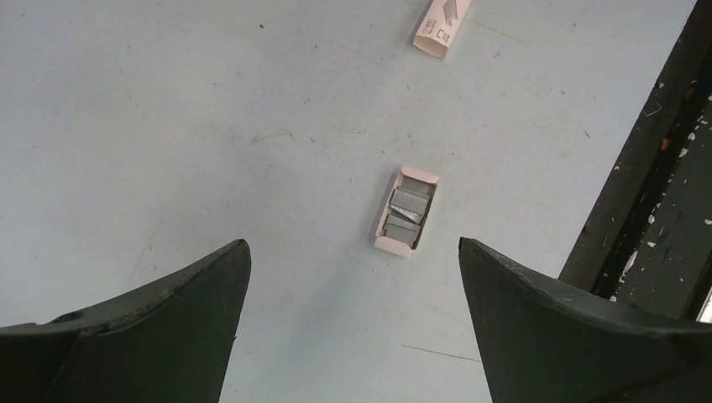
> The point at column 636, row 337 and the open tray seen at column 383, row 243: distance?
roughly 21.9 centimetres
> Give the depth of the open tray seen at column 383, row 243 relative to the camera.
Looks like 27.3 centimetres.
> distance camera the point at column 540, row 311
The depth is 8.4 centimetres.
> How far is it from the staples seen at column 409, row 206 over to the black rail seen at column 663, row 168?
18.5 centimetres or so.
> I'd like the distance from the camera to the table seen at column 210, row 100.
Around 34.1 centimetres.
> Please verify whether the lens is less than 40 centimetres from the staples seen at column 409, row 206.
yes
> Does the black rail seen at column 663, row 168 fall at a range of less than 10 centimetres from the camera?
no
